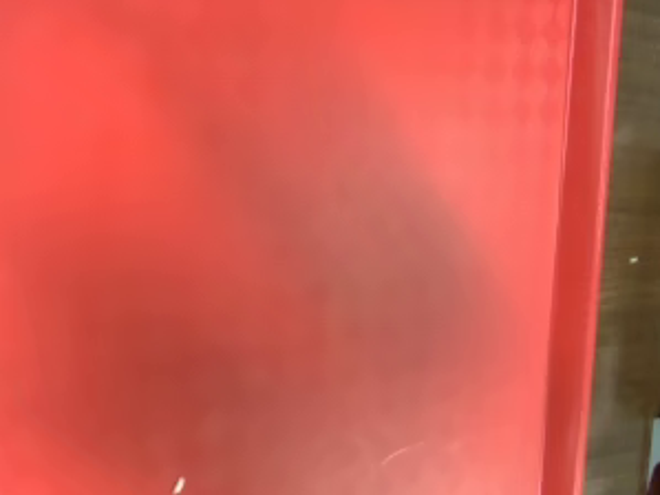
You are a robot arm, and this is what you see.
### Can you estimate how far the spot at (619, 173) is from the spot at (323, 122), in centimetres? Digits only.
18.1

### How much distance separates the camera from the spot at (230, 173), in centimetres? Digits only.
25.3

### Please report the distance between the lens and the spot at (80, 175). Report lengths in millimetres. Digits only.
225

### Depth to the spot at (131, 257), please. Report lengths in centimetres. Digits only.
23.8

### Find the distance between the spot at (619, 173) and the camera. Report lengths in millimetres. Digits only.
371

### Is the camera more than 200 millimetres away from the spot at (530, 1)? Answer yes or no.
yes

